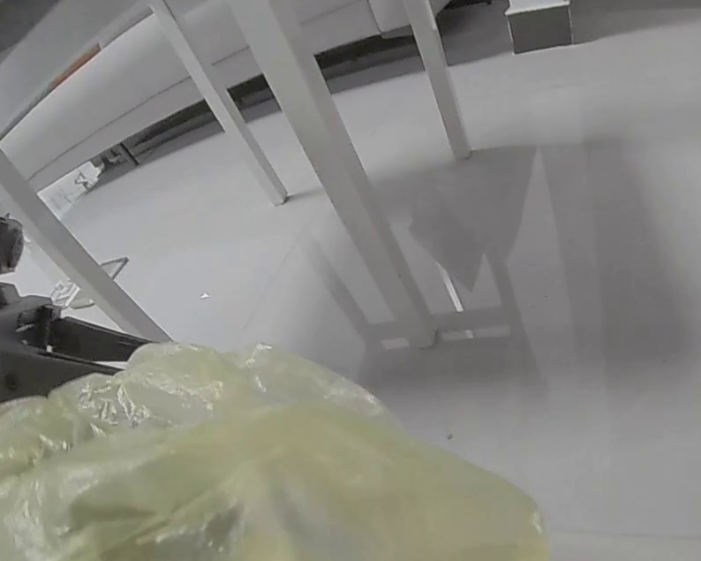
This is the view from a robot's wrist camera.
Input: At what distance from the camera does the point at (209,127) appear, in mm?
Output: 1642 mm
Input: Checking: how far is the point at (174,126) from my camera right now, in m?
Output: 1.840 m
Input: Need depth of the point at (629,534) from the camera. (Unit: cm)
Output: 22.8 cm
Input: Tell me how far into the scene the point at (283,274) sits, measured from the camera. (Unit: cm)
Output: 66.5 cm
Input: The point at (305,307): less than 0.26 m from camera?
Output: no
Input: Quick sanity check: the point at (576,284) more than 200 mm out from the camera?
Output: yes
